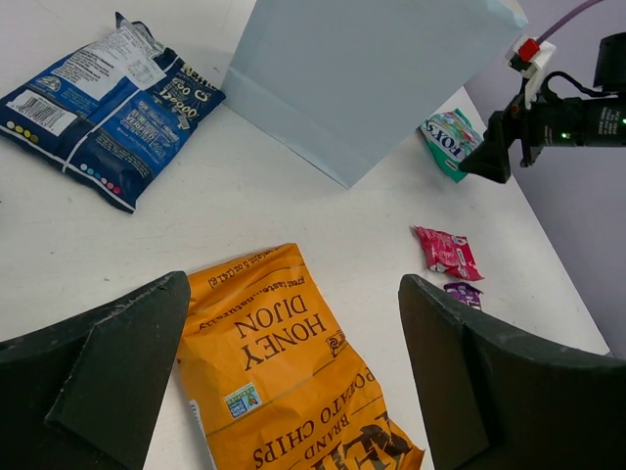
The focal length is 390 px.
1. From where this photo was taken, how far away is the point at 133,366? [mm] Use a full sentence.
From the viewpoint of this photo, the point at 133,366 is 104mm away.
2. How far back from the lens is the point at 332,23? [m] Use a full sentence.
In camera coordinates, the point at 332,23 has a depth of 0.353m.
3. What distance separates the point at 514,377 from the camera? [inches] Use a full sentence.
The point at 514,377 appears at a camera distance of 2.6in.
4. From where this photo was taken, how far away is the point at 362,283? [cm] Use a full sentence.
The point at 362,283 sits 46.3cm from the camera.
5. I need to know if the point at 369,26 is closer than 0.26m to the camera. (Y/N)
N
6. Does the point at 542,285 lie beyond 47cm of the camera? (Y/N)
Y
